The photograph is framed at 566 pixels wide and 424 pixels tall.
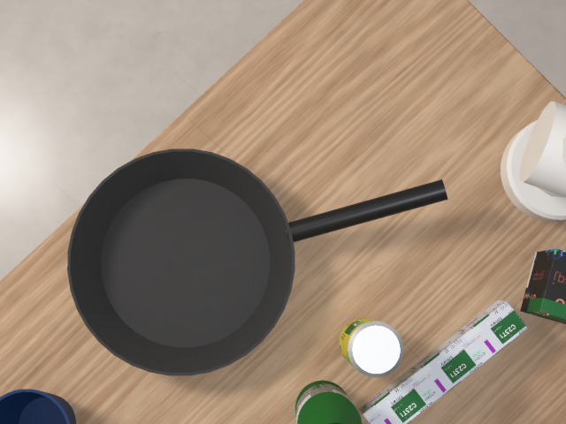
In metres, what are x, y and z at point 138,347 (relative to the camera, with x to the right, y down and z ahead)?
(-0.154, 0.145, 0.935)

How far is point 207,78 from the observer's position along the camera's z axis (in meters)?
1.680

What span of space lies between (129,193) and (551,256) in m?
0.454

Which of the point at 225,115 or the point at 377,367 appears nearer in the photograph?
the point at 377,367

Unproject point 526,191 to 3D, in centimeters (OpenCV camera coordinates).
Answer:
(26.2, -2.2, 94.0)

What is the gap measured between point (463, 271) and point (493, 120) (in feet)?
0.569

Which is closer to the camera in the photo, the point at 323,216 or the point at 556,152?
the point at 556,152

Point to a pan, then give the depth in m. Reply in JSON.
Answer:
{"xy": [195, 258], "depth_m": 0.962}

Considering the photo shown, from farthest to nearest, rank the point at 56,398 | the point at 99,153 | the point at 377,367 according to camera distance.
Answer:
1. the point at 99,153
2. the point at 56,398
3. the point at 377,367

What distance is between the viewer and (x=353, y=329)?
0.848 meters

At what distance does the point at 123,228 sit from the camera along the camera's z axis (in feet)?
3.167

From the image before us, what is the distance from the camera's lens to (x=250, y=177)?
3.062ft

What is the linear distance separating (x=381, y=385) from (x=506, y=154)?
11.31 inches

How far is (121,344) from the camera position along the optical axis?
3.041ft

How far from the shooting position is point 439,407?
95.2cm

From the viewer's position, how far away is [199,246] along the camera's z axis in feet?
3.161

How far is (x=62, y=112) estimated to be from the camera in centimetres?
167.3

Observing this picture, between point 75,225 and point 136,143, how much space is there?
760 mm

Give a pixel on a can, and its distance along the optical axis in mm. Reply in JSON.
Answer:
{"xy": [371, 346], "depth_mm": 825}
